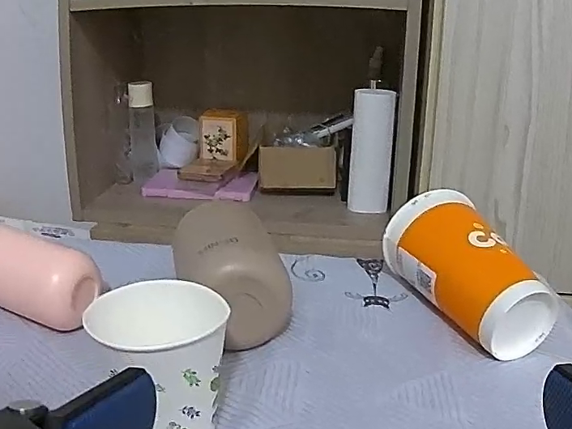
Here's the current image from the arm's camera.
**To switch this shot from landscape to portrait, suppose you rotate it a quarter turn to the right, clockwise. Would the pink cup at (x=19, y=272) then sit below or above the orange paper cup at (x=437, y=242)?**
Above.

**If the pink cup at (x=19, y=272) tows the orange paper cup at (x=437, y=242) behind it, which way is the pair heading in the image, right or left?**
Left.

